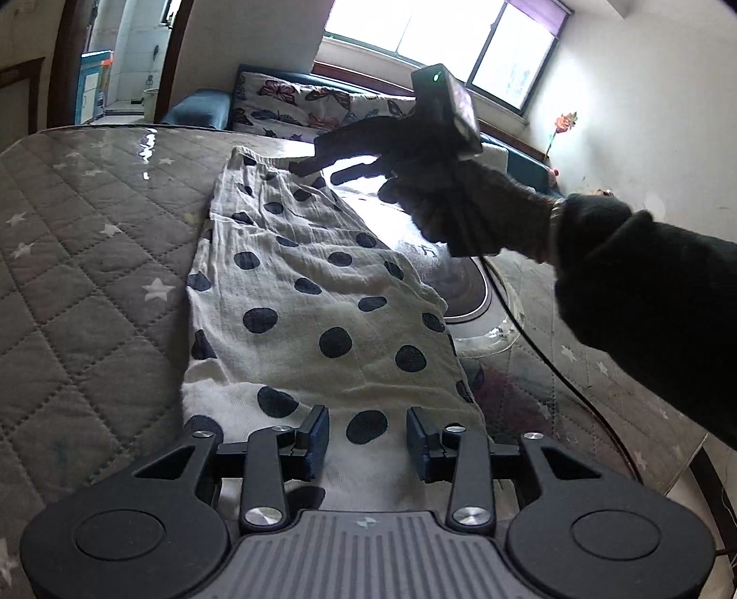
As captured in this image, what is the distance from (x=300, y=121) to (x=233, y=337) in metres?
1.862

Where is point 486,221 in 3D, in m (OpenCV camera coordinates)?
(0.102, -0.070, 0.294)

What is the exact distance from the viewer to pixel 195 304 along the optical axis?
0.662ft

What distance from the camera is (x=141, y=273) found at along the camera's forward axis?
0.229 meters

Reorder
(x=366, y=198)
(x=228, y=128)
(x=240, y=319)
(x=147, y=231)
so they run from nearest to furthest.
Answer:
(x=240, y=319)
(x=147, y=231)
(x=366, y=198)
(x=228, y=128)

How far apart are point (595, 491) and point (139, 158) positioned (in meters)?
0.543

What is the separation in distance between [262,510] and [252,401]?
110mm

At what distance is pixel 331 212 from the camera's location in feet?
1.288

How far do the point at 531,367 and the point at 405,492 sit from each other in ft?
0.760

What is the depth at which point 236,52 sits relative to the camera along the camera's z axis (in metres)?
1.621

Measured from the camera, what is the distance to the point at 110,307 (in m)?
0.194

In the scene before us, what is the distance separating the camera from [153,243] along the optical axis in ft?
0.853

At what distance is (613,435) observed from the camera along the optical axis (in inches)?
10.73

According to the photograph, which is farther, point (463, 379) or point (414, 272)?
point (414, 272)

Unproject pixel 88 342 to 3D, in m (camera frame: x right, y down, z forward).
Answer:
(-0.172, 0.022, 0.167)

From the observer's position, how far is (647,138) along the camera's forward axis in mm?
1710

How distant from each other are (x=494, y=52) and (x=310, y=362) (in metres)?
3.483

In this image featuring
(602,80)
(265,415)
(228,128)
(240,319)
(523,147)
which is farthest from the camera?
(523,147)

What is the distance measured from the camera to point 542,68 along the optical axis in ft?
8.519

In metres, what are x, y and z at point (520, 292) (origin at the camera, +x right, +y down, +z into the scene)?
(0.202, -0.012, 0.443)

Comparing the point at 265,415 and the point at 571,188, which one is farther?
the point at 571,188

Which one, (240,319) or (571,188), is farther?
(571,188)

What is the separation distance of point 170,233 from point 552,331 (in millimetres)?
425
